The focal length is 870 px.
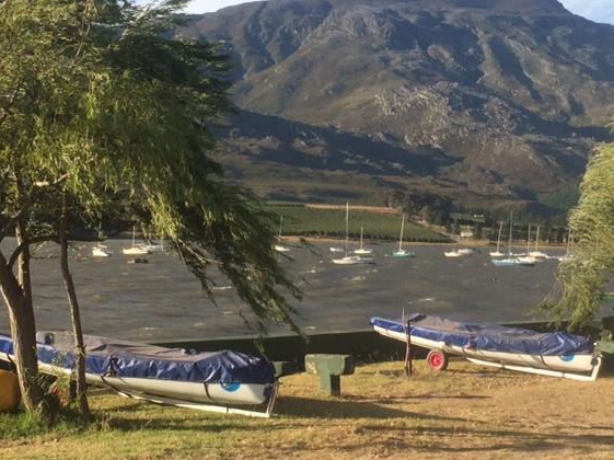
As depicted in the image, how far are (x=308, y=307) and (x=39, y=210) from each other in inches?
2255

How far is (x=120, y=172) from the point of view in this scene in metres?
11.5

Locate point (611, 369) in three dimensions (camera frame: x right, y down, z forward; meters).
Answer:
(7.81, 3.58, 22.29)

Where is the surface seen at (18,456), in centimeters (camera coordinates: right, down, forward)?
(-364, 285, 1097)

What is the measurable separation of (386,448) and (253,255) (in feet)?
12.1

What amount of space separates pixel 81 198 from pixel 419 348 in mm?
16063

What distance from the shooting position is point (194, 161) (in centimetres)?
1304

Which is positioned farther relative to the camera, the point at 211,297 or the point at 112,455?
the point at 211,297

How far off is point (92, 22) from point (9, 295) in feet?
14.4

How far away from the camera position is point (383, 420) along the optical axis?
1482cm

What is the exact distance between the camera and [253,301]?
14.2 metres

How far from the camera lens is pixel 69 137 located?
1136cm

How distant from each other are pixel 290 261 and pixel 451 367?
9508 millimetres

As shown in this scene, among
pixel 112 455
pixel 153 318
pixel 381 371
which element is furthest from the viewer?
pixel 153 318

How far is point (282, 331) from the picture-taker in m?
45.4

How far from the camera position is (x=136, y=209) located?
13018 mm

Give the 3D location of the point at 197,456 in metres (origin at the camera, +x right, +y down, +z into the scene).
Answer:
(-1.40, 2.89, 11.12)

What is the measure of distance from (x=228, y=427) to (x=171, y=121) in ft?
16.9

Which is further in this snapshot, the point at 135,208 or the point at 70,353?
the point at 70,353

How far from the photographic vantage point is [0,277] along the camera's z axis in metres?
13.1

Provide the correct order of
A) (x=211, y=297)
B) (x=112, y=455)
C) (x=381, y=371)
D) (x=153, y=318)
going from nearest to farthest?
(x=112, y=455) → (x=211, y=297) → (x=381, y=371) → (x=153, y=318)

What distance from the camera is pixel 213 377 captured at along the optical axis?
15464mm

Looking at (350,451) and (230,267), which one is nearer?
(350,451)
